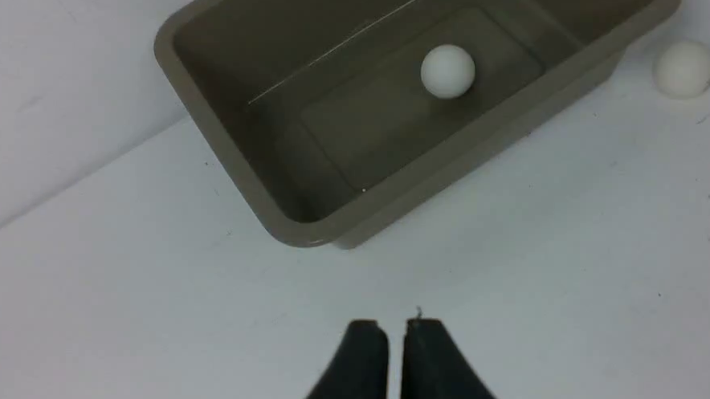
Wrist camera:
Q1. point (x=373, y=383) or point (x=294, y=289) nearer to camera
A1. point (x=373, y=383)

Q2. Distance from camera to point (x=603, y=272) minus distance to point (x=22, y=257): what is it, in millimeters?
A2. -95 millimetres

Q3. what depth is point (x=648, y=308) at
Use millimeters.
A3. 444 millimetres

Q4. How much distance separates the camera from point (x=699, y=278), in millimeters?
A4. 448 millimetres

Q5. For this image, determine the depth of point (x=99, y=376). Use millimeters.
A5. 496 millimetres

